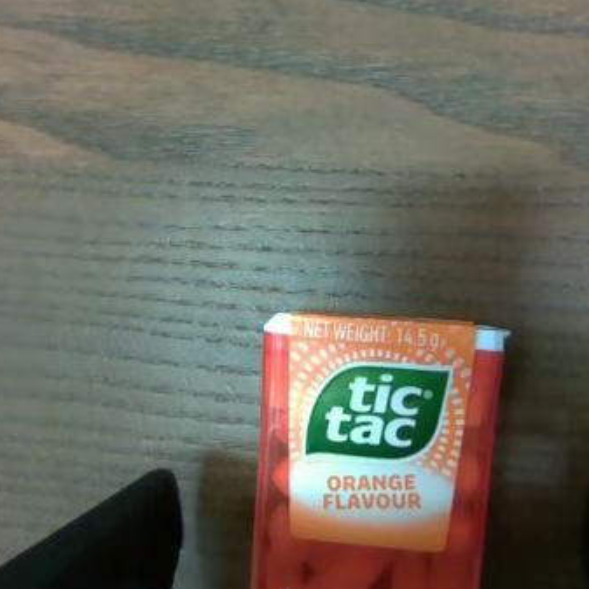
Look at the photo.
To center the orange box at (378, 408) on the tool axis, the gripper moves 0.1 centimeters to the right and 2.4 centimeters up.
